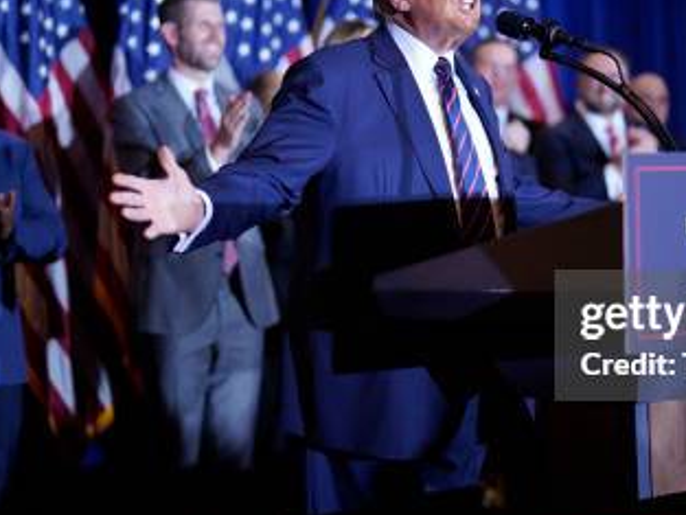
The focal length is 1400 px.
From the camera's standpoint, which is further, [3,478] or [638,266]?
[3,478]

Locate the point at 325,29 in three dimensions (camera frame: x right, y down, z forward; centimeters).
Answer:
(-7, -93, 566)

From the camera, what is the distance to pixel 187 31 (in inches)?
170

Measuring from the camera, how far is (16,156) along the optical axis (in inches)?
156

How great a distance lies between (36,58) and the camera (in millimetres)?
4795

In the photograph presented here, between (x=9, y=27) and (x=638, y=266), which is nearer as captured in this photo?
(x=638, y=266)

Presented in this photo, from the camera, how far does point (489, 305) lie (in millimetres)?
2069

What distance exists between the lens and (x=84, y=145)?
493 centimetres

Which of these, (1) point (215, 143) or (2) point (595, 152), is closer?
(1) point (215, 143)

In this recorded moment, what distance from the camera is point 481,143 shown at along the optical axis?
7.95 ft

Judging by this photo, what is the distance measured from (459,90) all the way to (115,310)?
9.04ft

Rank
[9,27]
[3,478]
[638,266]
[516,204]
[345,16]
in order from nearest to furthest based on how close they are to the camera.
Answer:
[638,266] → [516,204] → [3,478] → [9,27] → [345,16]

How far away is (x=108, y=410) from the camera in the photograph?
16.3 feet

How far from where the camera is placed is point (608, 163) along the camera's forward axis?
5.30 metres

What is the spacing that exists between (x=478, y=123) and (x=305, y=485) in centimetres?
69

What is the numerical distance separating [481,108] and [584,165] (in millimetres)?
2876

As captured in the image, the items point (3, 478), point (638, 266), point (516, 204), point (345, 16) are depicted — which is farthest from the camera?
point (345, 16)

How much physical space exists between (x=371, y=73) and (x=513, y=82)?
12.3 feet

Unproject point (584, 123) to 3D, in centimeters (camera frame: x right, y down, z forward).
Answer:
(93, -52, 535)

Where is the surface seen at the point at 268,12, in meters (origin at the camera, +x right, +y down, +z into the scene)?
(-0.29, -0.95, 5.39)

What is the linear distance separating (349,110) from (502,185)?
1.06 feet

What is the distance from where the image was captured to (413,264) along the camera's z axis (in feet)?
7.13

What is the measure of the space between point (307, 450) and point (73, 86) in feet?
9.45
